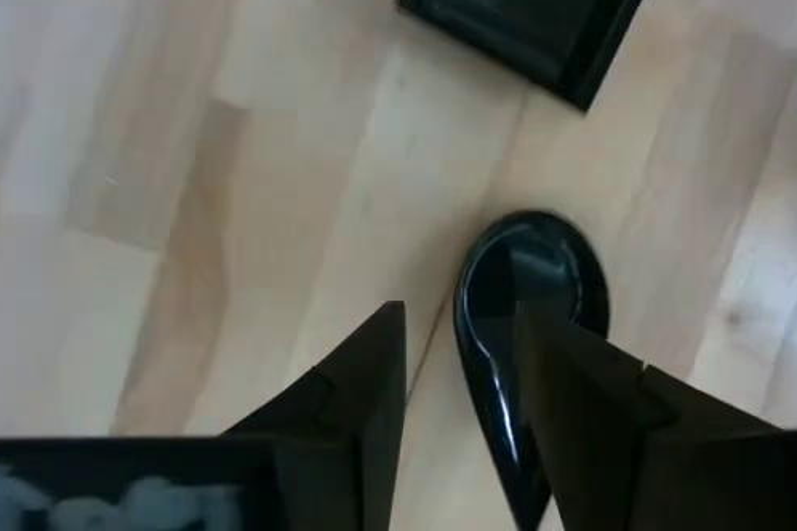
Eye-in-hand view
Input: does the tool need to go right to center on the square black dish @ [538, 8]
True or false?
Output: True.
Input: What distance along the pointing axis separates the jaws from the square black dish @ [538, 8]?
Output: 2.8 in.
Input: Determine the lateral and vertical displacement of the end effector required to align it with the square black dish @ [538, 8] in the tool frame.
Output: Right 0.9 in / up 2.6 in.
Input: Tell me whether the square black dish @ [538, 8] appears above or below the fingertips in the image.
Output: Above.
